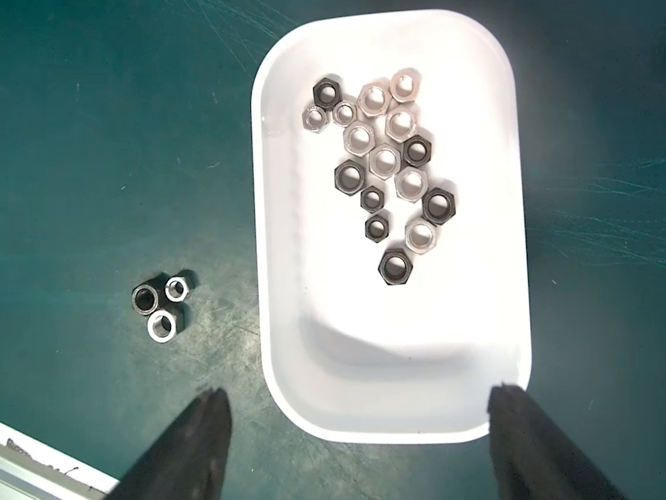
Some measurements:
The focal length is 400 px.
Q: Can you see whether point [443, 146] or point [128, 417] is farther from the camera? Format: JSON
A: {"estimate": "point [128, 417]"}
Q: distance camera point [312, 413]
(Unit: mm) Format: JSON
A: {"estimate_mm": 267}
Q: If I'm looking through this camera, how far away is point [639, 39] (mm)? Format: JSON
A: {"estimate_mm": 270}
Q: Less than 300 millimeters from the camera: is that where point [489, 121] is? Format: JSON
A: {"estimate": true}
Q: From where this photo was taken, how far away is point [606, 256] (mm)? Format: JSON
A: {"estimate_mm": 288}
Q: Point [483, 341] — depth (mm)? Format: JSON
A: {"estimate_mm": 297}
